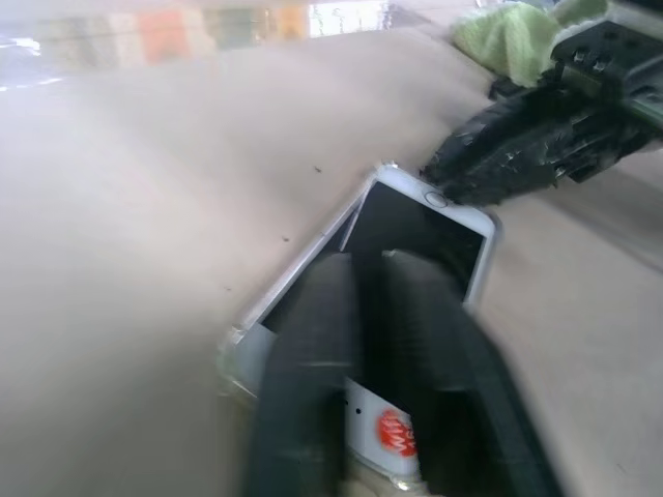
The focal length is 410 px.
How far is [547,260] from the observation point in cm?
16.7

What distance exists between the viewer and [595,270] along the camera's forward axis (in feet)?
0.558

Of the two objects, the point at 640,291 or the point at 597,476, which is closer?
the point at 597,476

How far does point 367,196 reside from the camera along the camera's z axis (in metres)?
0.166

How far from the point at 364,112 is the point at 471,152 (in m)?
0.072

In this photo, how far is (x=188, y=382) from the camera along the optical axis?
3.88 inches

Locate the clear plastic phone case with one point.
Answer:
[240,352]

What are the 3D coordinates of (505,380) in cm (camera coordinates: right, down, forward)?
(2.7, 2.0, 6.4)

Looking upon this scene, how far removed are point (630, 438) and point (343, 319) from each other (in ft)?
0.352

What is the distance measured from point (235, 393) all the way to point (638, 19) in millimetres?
201

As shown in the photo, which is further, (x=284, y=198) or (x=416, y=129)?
(x=416, y=129)

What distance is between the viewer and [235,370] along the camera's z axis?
0.103 meters

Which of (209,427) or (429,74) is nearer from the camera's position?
(209,427)

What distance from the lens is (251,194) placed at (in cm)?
15.1

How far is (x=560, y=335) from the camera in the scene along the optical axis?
140 millimetres

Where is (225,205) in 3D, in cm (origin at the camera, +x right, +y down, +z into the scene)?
(-3.7, -1.6, 14.3)

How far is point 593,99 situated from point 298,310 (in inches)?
6.02

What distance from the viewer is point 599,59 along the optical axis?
0.501ft
